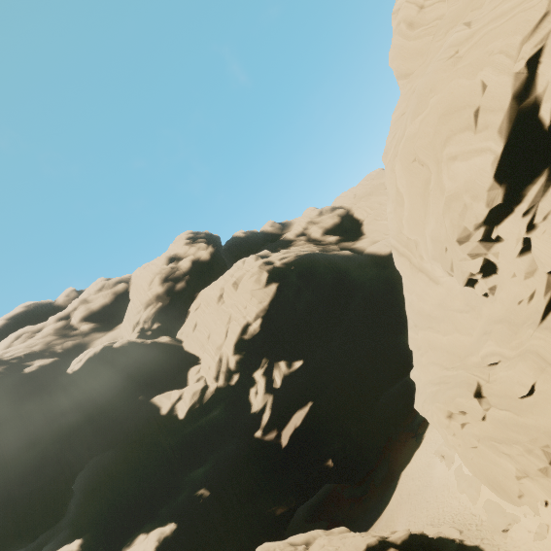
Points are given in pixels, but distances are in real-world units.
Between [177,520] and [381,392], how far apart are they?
31.9 meters

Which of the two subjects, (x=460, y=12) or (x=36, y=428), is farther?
(x=36, y=428)

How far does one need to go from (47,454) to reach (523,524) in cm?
5966

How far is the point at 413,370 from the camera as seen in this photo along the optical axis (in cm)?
3569

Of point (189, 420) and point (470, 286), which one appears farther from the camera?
point (189, 420)

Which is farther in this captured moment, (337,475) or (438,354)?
(337,475)

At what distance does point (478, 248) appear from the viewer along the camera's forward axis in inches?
714

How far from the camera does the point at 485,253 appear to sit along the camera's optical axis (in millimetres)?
18210

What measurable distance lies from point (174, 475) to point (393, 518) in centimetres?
2782

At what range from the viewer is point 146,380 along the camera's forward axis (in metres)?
57.5

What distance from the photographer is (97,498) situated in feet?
129

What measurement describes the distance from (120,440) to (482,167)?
185ft

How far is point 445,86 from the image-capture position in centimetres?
1720

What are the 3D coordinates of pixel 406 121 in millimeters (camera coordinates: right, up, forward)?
(8464, 9978, 20487)

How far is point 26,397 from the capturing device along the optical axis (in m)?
52.2

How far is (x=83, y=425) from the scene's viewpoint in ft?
165

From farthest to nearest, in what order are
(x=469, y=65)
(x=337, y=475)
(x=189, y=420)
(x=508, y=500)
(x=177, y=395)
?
(x=177, y=395)
(x=189, y=420)
(x=337, y=475)
(x=508, y=500)
(x=469, y=65)

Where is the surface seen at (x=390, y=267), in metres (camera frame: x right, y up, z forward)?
(24.34, 1.65, 67.78)

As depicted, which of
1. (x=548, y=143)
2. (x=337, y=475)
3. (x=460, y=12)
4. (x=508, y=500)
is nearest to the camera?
(x=548, y=143)

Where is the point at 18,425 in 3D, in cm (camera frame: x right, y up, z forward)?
(-4271, -2487, 5009)

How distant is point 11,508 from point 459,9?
244ft

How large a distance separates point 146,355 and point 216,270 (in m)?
27.4

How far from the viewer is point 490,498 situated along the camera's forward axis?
21686mm
